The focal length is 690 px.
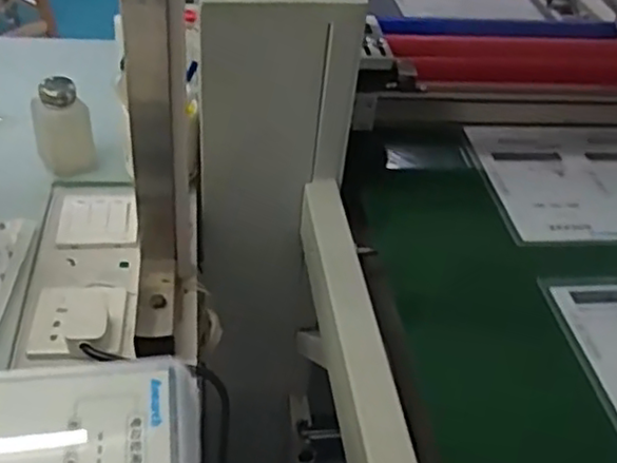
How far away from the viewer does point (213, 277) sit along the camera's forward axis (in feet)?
3.261

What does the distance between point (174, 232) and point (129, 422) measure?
260 millimetres

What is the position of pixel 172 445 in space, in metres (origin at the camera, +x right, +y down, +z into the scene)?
(-0.092, 0.144, 0.463)

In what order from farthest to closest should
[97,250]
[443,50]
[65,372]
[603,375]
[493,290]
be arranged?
[443,50], [493,290], [97,250], [603,375], [65,372]

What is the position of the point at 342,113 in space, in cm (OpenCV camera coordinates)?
(3.8, -13.2, 77.6)

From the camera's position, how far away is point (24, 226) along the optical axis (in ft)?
2.480

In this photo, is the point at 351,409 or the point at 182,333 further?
the point at 182,333

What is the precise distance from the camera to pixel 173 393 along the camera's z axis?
495 millimetres

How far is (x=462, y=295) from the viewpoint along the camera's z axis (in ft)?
3.164

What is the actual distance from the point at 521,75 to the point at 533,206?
1.049 ft

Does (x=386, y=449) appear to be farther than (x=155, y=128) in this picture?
No

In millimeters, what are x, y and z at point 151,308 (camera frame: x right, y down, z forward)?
(-149, 73, 653)

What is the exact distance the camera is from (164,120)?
0.619 metres

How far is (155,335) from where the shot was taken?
0.635 m

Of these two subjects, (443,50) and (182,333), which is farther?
(443,50)

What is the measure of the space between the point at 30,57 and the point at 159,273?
816mm

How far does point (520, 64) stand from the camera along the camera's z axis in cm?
109.5

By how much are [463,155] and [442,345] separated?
0.867ft

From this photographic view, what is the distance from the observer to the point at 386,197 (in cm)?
98.1

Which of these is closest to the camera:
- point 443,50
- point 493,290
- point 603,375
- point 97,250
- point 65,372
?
point 65,372

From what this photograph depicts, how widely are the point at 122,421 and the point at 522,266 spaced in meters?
0.631

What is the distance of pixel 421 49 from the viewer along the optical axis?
1058mm

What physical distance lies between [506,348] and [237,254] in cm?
39.3
